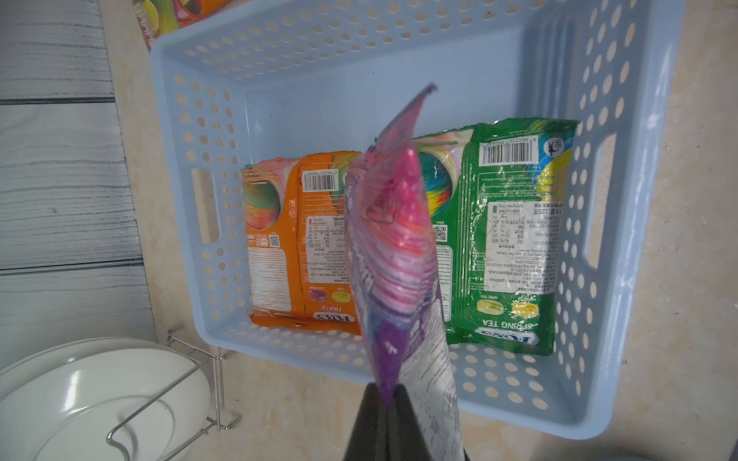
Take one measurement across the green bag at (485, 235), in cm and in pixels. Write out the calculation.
Real size: about 15.1 cm
Endpoints: (473, 342), (498, 122)
Apparent size = sqrt((498 - 473)^2 + (342 - 122)^2) = 221 px
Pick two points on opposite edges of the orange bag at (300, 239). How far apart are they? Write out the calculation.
Real size: about 15.8 cm
Endpoints: (300, 157), (301, 328)
Apparent size = sqrt((301 - 300)^2 + (328 - 157)^2) = 171 px
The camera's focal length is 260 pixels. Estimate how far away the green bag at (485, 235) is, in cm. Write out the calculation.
Distance = focal length * real size / apparent size = 260 * 15.1 / 221 = 17.8 cm
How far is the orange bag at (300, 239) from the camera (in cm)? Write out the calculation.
Distance = focal length * real size / apparent size = 260 * 15.8 / 171 = 24.0 cm
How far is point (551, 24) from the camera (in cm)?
17.9
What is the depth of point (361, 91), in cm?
23.5
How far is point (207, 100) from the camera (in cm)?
24.4
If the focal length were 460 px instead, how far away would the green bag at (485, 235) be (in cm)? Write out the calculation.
Distance = focal length * real size / apparent size = 460 * 15.1 / 221 = 31.4 cm
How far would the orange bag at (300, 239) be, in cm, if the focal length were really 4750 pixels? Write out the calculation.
Distance = focal length * real size / apparent size = 4750 * 15.8 / 171 = 438.9 cm
